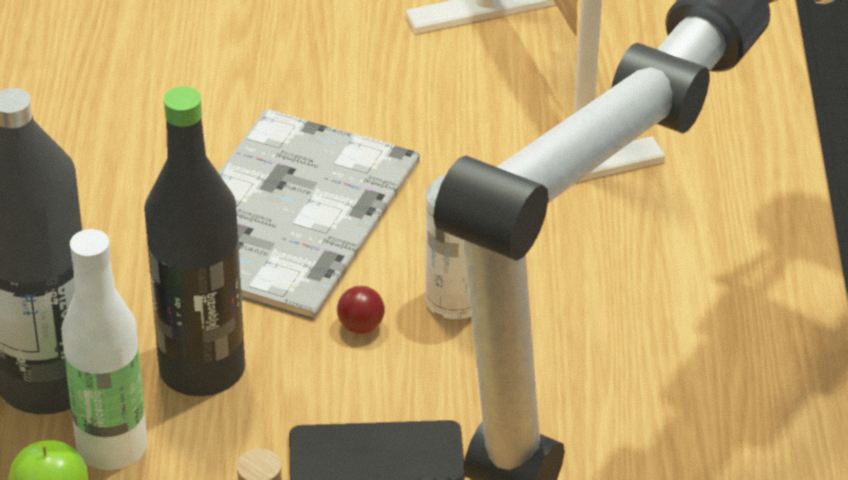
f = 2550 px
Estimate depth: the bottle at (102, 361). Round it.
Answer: 7 ft
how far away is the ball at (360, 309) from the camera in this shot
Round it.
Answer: 7 ft
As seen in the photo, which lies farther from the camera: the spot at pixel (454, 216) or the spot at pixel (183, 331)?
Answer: The spot at pixel (183, 331)
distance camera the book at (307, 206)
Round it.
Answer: 8 ft
